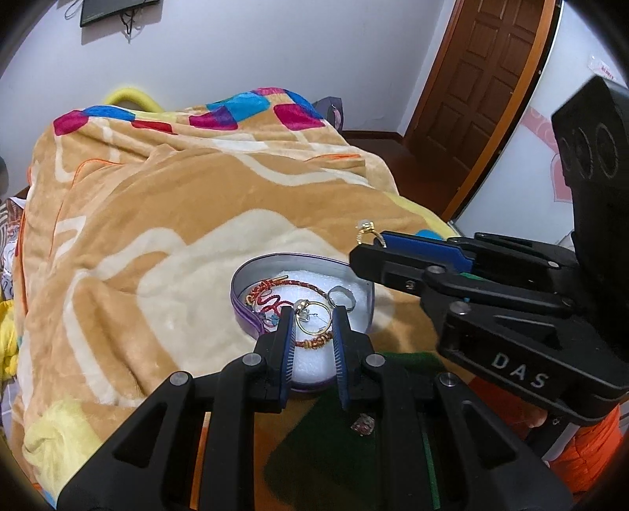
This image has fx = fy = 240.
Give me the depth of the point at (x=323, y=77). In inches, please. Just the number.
47.4

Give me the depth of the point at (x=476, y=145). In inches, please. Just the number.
52.1

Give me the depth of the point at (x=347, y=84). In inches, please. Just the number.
51.9

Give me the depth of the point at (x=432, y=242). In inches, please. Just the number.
4.7

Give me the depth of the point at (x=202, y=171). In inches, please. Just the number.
9.1

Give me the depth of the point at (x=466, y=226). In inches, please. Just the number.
42.4

